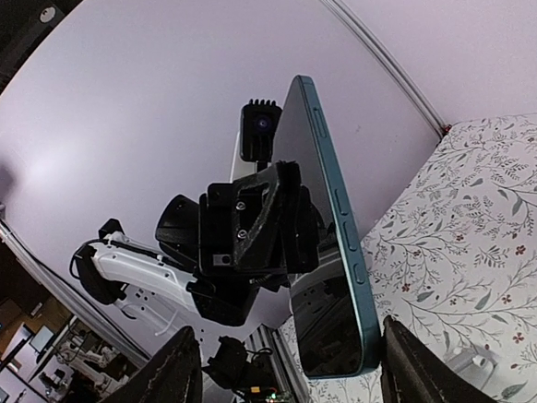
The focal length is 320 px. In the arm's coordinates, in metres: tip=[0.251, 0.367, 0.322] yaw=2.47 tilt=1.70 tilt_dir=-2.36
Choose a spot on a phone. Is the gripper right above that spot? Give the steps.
Phone: pixel (333, 306)
Spot straight below the gripper: (333, 370)
Error right in the image ≈ 0.012 m
Error up in the image ≈ 0.015 m
Image right, in the arm's axes = (cos(yaw), sin(yaw)) = (cos(2.47), sin(2.47)) = (-0.783, 0.622)
Image up, in the arm's axes = (-sin(yaw), cos(yaw)) = (-0.622, -0.783)
Move = error right · image right + error up · image up = 0.012 · (-0.783, 0.622) + 0.015 · (-0.622, -0.783) = (-0.019, -0.004) m
Target = tip + move = (0.251, 0.367) + (-0.019, -0.004) = (0.232, 0.363) m
Length of the move = √((-0.019)² + (-0.004)²) = 0.019 m
Lined up (within 0.02 m)? 0.019 < 0.02, so yes
